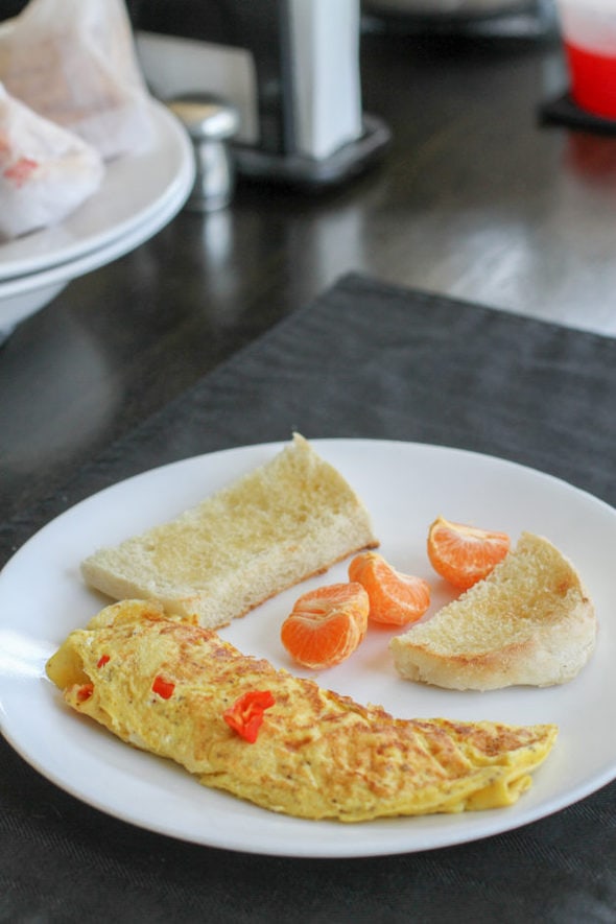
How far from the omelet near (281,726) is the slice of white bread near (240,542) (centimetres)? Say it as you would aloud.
Thirteen centimetres
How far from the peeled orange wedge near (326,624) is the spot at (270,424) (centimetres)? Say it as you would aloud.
Twenty centimetres
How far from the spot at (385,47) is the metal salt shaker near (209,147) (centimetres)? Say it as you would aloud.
Thirty-five centimetres
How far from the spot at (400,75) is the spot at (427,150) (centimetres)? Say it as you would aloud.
Fifteen centimetres
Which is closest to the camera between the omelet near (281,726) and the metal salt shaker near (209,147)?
The omelet
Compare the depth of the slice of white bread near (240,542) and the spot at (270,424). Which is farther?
The spot at (270,424)
